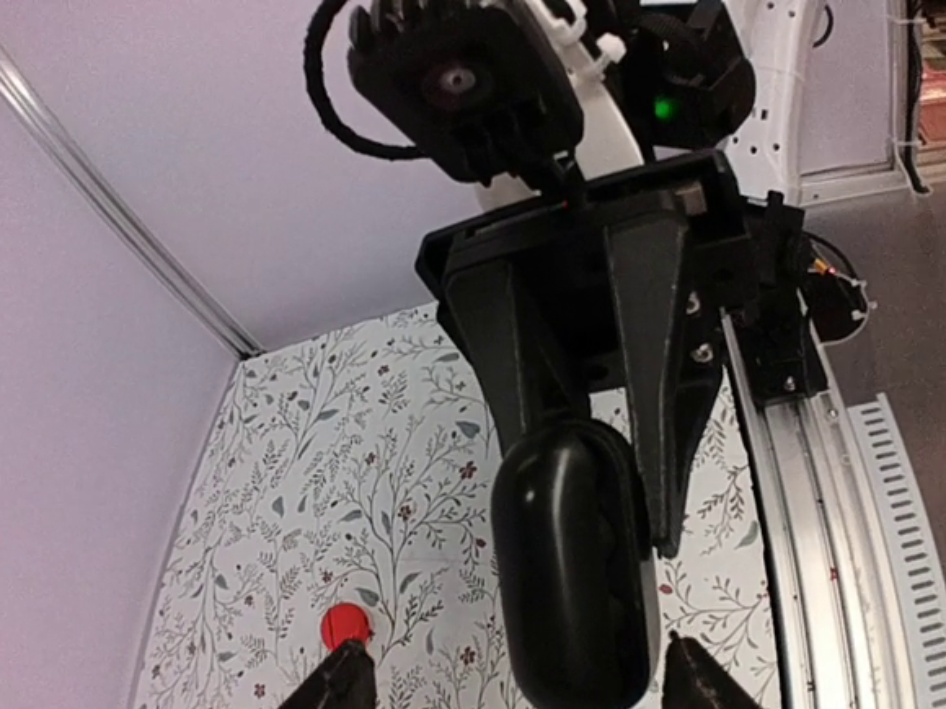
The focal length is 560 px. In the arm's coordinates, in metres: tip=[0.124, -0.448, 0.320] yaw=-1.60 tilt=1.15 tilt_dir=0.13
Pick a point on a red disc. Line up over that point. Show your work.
Red disc: at (346, 623)
Where the gripper would land: (527, 669)
Offset right in the picture ≈ -0.275 m
Offset up in the picture ≈ 0.099 m
Picture right, in the arm's axes = (cos(yaw), sin(yaw)) = (cos(-1.60), sin(-1.60)) = (-0.029, -1.000)
Picture up, in the arm's axes = (-sin(yaw), cos(yaw)) = (1.000, -0.029)
Move = offset right * picture right + offset up * picture up = -0.275 * (-0.029, -1.000) + 0.099 * (1.000, -0.029) = (0.107, 0.272) m
Goal = tip + move = (0.124, -0.448) + (0.107, 0.272) = (0.231, -0.176) m
Distance to move = sqrt(0.107^2 + 0.272^2) = 0.292 m
Lined up to begin with (within 0.02 m)? 0.292 >= 0.02, so no
